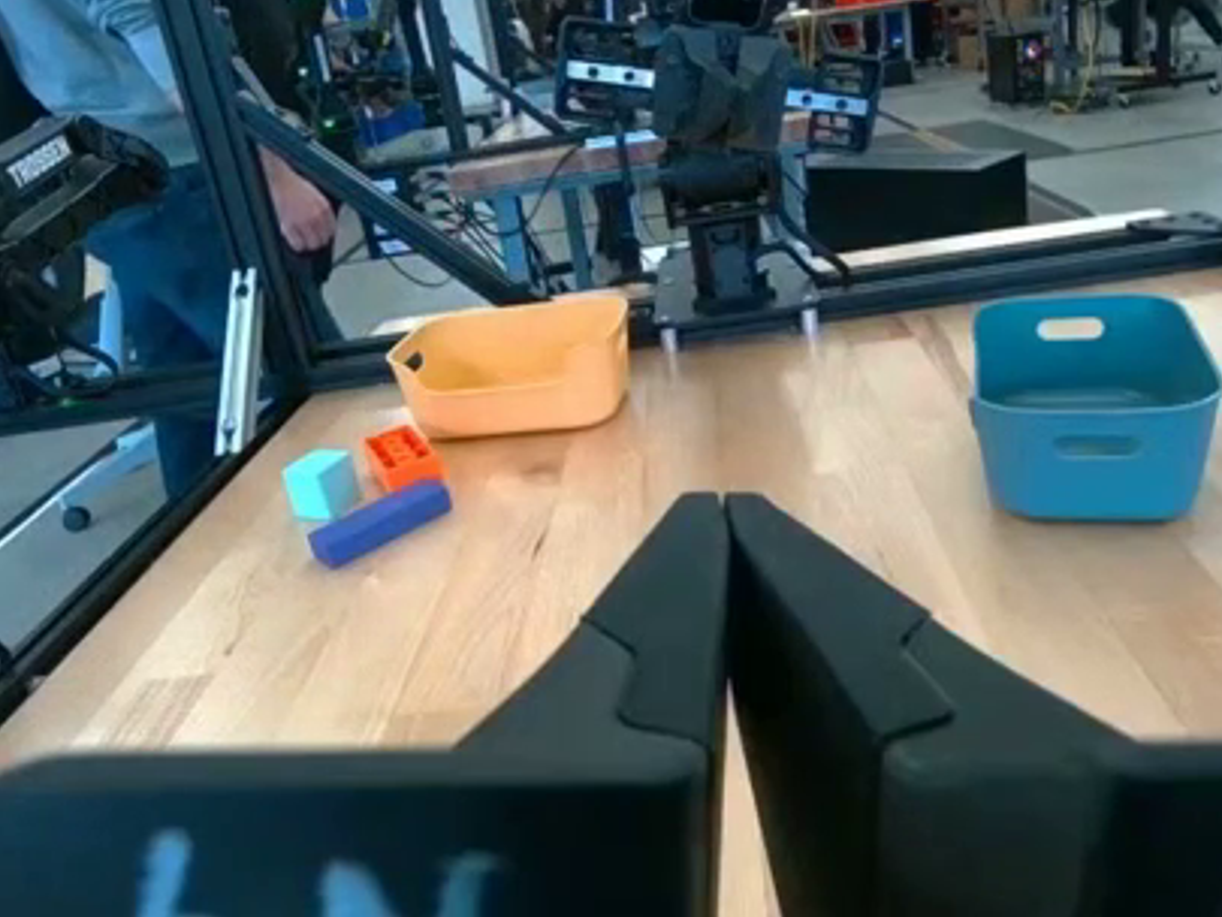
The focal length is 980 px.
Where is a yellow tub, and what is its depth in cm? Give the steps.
Location: (532, 345)
Edges: (399, 383), (629, 356)
Apparent span = √((629 - 399)² + (383 - 356)²) = 232 px
True span ≈ 14.9 cm
Depth = focal length × true span / apparent span = 980 × 14.9 / 232 = 62.9 cm
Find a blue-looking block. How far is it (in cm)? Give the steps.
Location: (417, 502)
Edges: (314, 555), (444, 490)
Apparent span = √((444 - 314)² + (555 - 490)²) = 145 px
True span ≈ 7.6 cm
Depth = focal length × true span / apparent span = 980 × 7.6 / 145 = 51.4 cm
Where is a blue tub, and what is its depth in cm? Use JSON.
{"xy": [1087, 435], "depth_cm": 41.1}
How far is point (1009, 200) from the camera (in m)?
2.521
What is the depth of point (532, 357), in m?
0.692
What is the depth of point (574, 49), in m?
0.563
